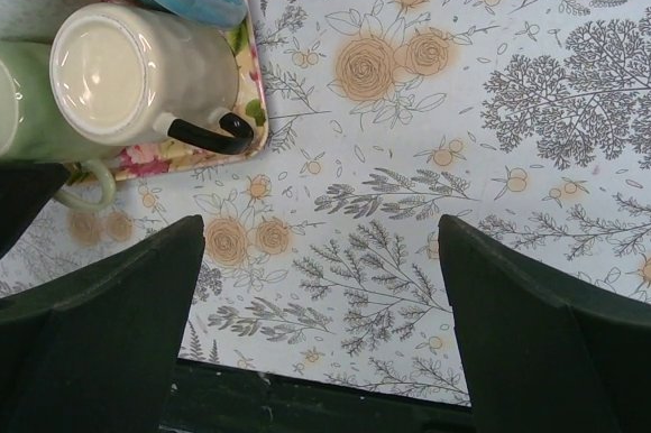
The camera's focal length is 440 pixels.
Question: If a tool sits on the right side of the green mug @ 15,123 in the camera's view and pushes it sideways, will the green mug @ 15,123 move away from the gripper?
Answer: Yes.

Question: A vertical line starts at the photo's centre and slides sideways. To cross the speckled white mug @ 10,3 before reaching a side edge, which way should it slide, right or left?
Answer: Left.

